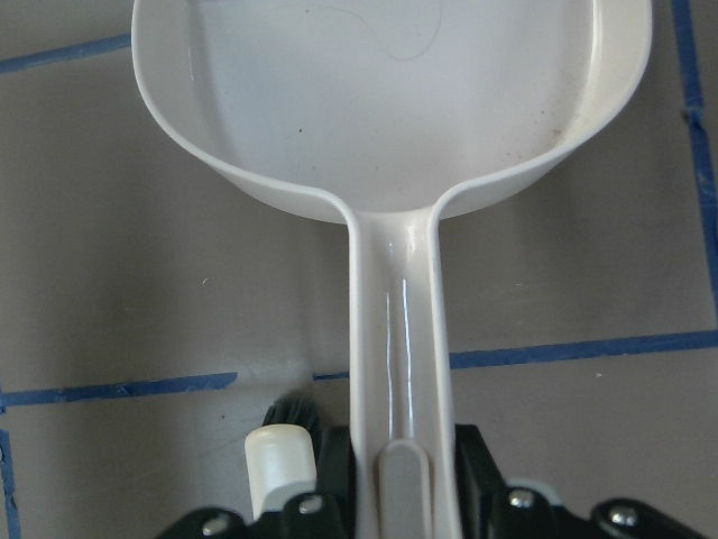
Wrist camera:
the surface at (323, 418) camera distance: 320 mm
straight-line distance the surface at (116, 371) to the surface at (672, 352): 341 mm
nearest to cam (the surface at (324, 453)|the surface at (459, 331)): the surface at (324, 453)
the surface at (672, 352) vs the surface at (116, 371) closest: the surface at (672, 352)
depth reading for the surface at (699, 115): 289 mm
